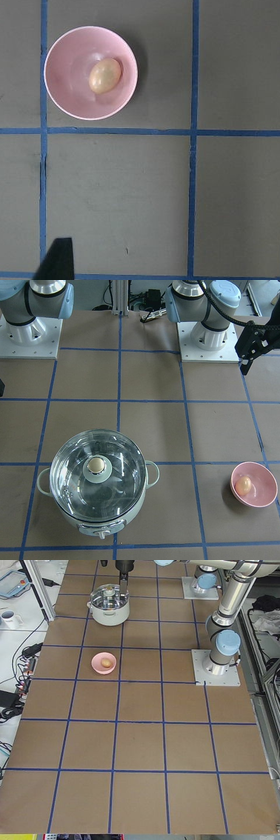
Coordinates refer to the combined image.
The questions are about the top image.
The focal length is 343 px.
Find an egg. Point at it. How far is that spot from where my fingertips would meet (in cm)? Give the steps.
Where the fingertips would meet: pixel (175, 244), depth ≈ 16.0 cm
Egg: pixel (104, 75), depth ≈ 51.1 cm
Forward = object depth - fingertip depth = 51.1 - 16.0 = 35.1 cm
Right of the fingertips ≈ -7.9 cm
Down from the fingertips ≈ -12.5 cm
Total distance = √(forward² + right² + down²) = √(35.1² + (-7.9)² + (-12.5)²) = 38.1 cm
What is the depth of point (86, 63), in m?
0.54
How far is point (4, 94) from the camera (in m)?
0.55
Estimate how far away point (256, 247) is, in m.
0.55
